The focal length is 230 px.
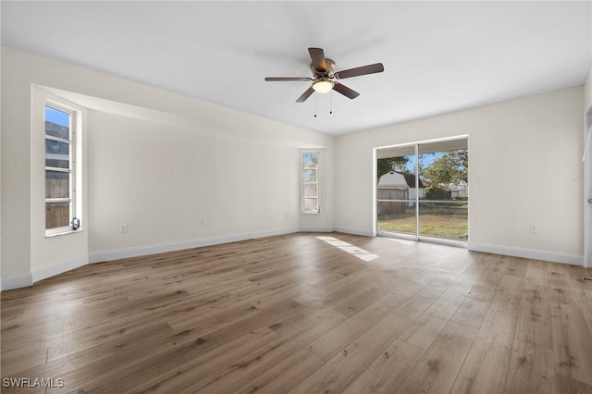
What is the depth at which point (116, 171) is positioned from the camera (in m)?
3.79

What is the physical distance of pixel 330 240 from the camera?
532 centimetres

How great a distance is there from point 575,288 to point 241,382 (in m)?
3.75

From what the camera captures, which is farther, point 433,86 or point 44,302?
point 433,86

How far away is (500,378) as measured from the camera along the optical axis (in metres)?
1.32

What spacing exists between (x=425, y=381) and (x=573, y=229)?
13.8ft

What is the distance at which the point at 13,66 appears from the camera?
2.63m

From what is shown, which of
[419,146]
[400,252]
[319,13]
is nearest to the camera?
[319,13]

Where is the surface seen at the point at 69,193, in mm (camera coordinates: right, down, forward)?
(-3335, -48, 3416)

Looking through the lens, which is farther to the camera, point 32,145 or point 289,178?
point 289,178

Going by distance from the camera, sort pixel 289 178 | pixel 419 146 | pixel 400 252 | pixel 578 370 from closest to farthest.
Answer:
pixel 578 370, pixel 400 252, pixel 419 146, pixel 289 178

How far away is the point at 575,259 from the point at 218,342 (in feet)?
16.9

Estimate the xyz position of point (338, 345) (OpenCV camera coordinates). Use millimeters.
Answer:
(294, 1038, 1619)

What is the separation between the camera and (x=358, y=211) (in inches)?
244

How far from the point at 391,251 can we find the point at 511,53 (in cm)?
320

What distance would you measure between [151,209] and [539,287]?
5660 millimetres

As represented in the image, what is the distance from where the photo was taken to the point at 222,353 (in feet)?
5.03

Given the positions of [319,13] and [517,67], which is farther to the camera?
[517,67]

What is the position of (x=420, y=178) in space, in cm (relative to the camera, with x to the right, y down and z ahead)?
(287, -42, 535)

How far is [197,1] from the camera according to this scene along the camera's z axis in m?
1.98

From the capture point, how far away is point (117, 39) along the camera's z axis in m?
2.47

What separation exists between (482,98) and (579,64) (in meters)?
1.10

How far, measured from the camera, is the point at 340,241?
17.1 feet
